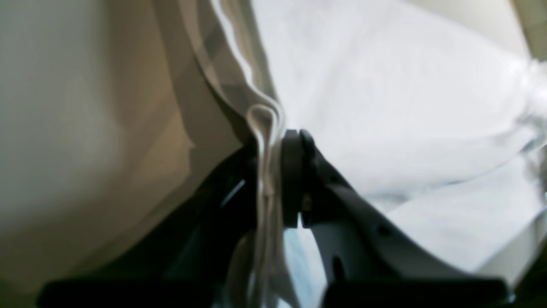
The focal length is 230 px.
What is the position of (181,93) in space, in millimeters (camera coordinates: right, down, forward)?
(-48, -31, 116)

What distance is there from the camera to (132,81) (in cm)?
10.6

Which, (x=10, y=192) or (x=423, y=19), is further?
(x=423, y=19)

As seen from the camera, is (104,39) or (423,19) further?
(423,19)

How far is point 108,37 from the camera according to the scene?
0.337ft

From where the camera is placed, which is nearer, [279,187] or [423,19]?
[279,187]

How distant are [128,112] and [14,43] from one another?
1.78 inches

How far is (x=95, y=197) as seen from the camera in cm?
9.6

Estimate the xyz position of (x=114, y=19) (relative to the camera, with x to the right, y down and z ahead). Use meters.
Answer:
(-0.075, -0.063, 0.105)

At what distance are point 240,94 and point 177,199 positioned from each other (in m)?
0.06

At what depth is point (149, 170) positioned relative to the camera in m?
0.11

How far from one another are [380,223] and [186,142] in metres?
0.09

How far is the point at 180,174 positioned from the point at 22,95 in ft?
0.21

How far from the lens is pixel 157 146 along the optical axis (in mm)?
108

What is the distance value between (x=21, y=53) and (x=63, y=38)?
0.050 feet

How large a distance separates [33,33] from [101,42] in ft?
0.07

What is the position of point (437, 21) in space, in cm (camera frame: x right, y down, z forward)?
(14.7, -12.4, 21.2)

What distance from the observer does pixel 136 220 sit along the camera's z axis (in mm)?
101

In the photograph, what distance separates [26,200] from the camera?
0.09 meters

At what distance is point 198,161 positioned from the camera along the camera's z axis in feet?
0.38

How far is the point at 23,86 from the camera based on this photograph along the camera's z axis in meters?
0.09
